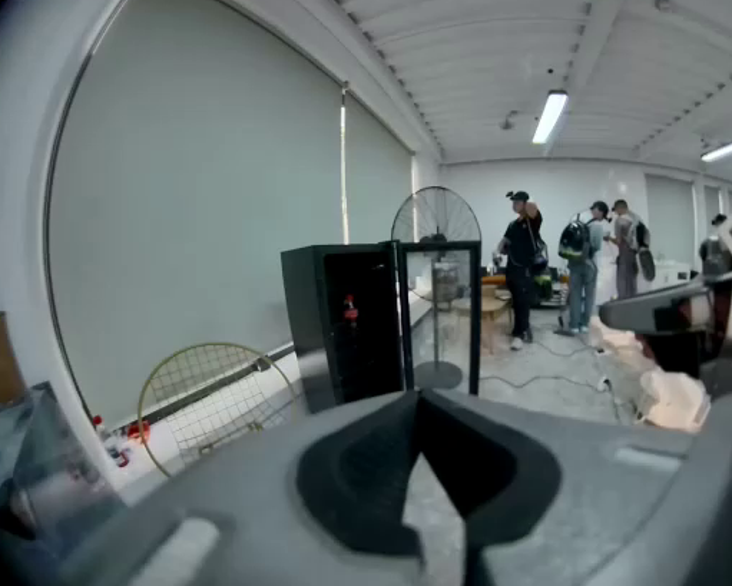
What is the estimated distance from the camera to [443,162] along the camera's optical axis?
3.42 metres

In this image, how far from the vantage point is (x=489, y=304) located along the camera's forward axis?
188.6cm

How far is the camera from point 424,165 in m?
3.02

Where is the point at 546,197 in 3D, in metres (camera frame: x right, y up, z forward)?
(2.893, 1.596, 2.569)

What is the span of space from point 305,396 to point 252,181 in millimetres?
1221

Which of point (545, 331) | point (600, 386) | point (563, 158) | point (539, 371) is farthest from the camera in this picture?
point (563, 158)

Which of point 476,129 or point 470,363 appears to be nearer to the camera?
point 470,363

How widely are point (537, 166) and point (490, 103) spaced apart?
62.11 inches

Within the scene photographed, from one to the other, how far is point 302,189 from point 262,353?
3.461 ft

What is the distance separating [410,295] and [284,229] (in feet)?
2.88

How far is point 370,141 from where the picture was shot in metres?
1.95

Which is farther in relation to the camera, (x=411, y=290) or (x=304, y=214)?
(x=304, y=214)

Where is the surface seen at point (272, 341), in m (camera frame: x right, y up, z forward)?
(-0.563, -0.291, 1.276)

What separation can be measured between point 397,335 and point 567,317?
96.12 inches

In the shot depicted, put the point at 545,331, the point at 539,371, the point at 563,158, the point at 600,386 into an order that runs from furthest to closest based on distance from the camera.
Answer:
the point at 563,158
the point at 545,331
the point at 539,371
the point at 600,386

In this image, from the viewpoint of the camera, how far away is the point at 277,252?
1269mm

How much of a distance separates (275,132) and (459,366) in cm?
173.5

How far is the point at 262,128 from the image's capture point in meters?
1.05

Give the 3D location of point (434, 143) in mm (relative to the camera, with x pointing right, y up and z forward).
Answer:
(1032, 2441, 2940)

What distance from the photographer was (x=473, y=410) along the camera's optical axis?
0.08 m

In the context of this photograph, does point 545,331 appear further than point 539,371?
Yes

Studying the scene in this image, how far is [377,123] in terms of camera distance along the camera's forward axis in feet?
6.66

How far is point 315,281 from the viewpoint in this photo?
74.1 centimetres
